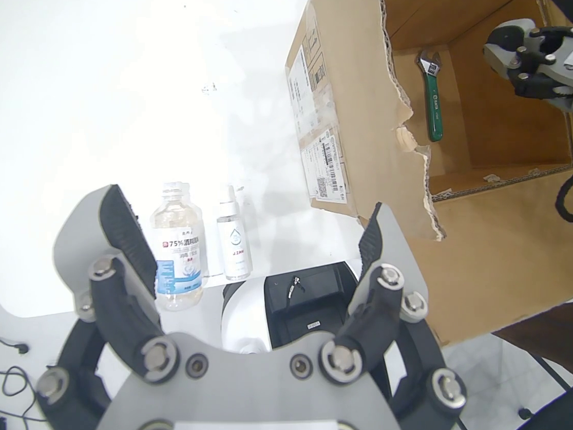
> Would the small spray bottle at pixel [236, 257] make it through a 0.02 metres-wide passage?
no
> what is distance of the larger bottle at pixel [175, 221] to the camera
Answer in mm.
Depth: 341 millimetres.
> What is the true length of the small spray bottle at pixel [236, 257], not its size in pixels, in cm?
That's around 14.7 centimetres.
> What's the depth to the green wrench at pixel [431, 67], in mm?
The camera is 399 millimetres from the green wrench at pixel [431, 67].
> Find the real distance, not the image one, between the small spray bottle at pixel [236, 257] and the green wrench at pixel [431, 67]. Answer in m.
About 0.451 metres, straight-line.
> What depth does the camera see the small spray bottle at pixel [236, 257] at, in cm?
It's about 36.1 centimetres away.
